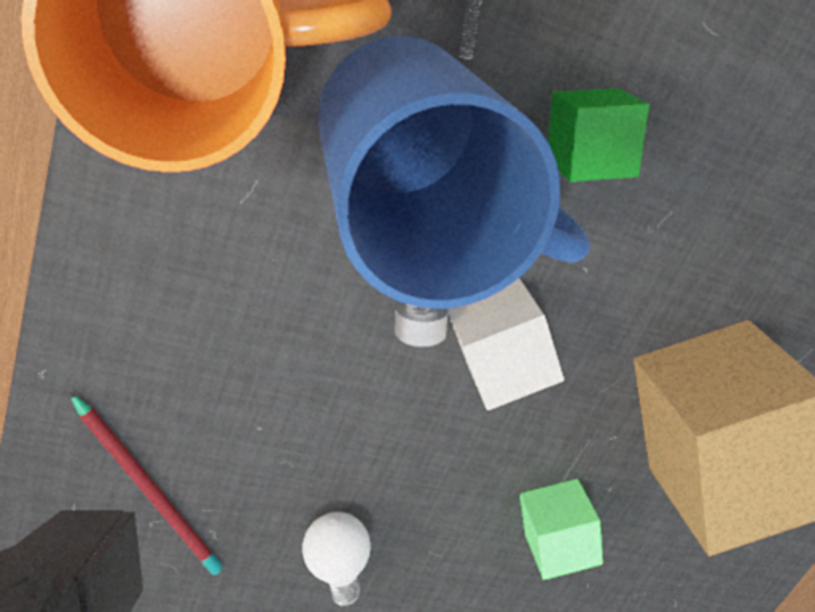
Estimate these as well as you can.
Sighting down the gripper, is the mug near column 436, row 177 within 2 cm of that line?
no
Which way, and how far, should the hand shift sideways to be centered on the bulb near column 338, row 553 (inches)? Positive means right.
-2.1
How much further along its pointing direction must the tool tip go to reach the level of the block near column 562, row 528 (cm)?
26.8
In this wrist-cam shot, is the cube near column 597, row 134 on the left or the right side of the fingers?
right
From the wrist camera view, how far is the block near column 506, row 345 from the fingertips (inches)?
9.1
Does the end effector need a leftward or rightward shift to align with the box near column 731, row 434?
right
